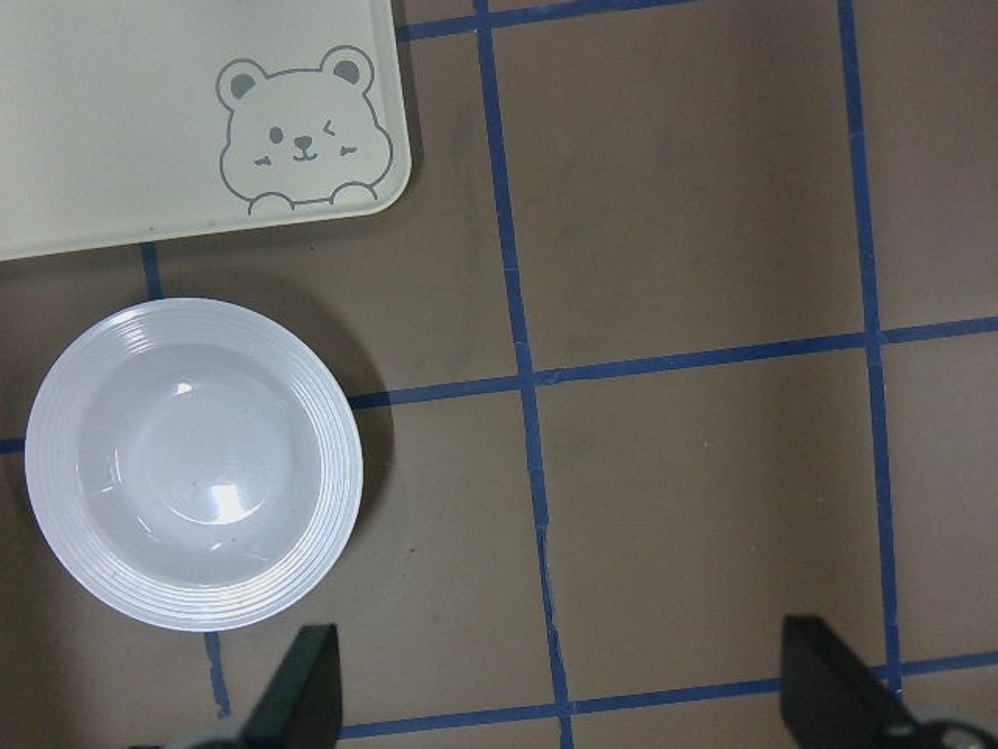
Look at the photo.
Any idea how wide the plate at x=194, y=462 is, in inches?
8.8 inches.
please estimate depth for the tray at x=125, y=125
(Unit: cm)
48.0 centimeters.
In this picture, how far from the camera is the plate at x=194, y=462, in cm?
49.9 centimeters.
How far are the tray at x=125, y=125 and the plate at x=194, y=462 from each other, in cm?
23.0 centimeters.
